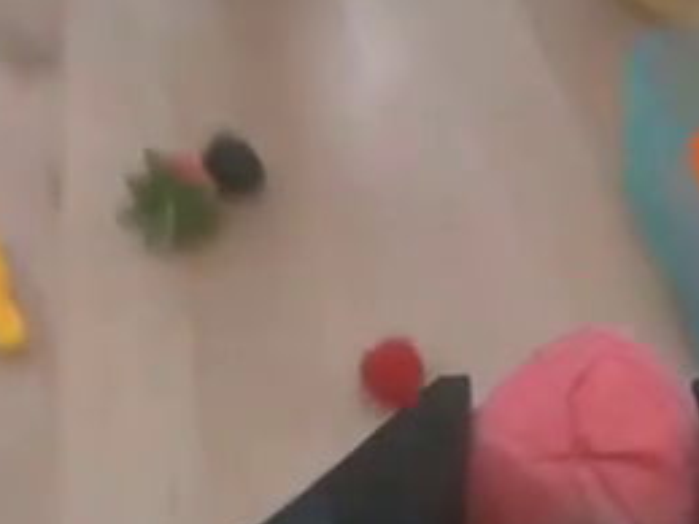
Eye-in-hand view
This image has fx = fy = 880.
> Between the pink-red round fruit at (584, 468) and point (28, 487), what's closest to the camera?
the pink-red round fruit at (584, 468)
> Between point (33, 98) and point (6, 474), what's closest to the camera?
point (6, 474)
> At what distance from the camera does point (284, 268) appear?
37.2 centimetres
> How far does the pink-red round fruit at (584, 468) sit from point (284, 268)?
28.8 centimetres
